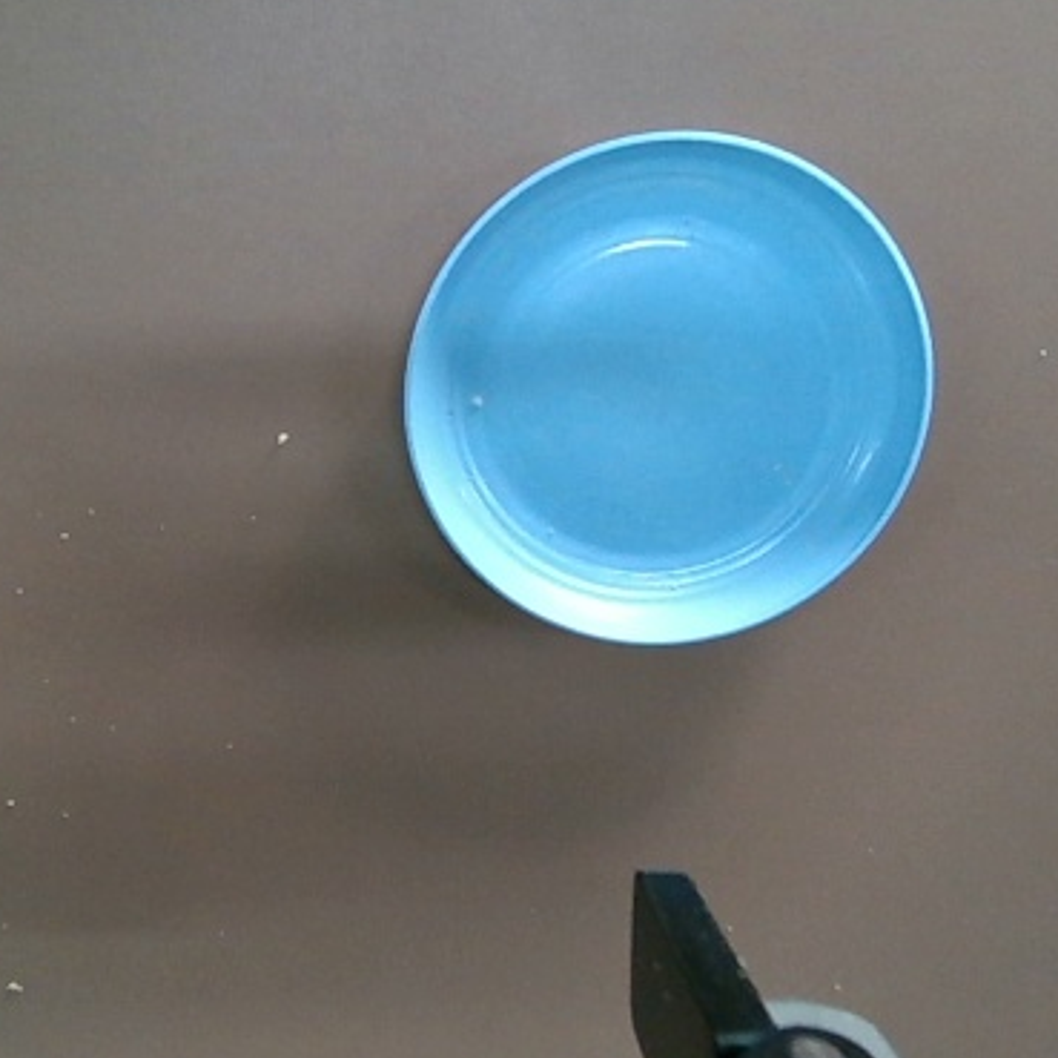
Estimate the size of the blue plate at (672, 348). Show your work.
Real span: about 19.6 cm
Edge pixels: (408, 387), (930, 387)
Apparent span = 930 - 408 = 522 px
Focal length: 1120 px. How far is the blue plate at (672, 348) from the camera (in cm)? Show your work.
Depth = focal length * real span / apparent span = 1120 * 19.6 / 522 = 42.1 cm
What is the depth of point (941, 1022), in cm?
52.1
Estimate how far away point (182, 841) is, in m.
0.509
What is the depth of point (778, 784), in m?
0.491
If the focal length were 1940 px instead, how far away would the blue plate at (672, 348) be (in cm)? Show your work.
Depth = focal length * real span / apparent span = 1940 * 19.6 / 522 = 72.8 cm
